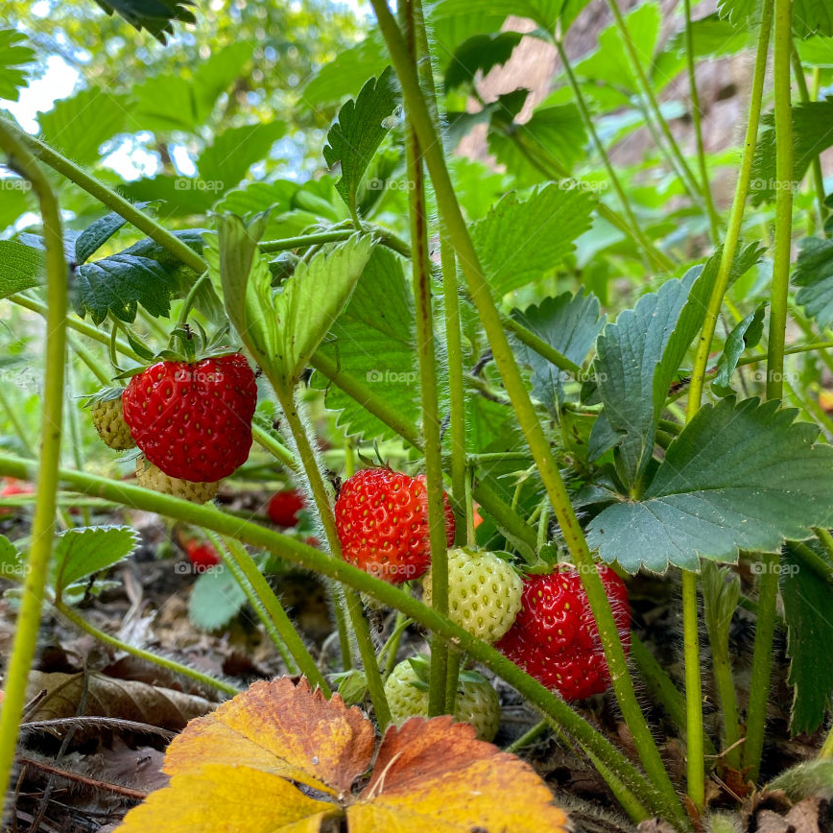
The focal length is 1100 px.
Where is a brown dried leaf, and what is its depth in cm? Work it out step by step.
Pixel: (280, 737)
Edges: (179, 735), (373, 740)
Span in pixels = √((373 − 179)² + (740 − 735)²) = 194 px
Actual span ≈ 3.0 cm
Depth = focal length × actual span ÷ span in pixels = 1100 × 3.0 ÷ 194 = 17.0 cm
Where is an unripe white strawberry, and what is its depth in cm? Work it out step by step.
Pixel: (467, 697)
Edges: (385, 680), (499, 712)
Span in pixels = √((499 − 385)² + (712 − 680)²) = 118 px
Actual span ≈ 2.1 cm
Depth = focal length × actual span ÷ span in pixels = 1100 × 2.1 ÷ 118 = 19.6 cm
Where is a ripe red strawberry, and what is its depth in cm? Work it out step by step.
Pixel: (565, 632)
Edges: (553, 690), (577, 573)
Span in pixels = √((577 − 553)² + (690 − 573)²) = 119 px
Actual span ≈ 2.1 cm
Depth = focal length × actual span ÷ span in pixels = 1100 × 2.1 ÷ 119 = 19.4 cm
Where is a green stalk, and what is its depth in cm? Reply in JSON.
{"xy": [733, 215], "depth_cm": 19.2}
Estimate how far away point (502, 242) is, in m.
0.253
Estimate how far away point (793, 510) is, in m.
0.170
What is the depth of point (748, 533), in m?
0.171
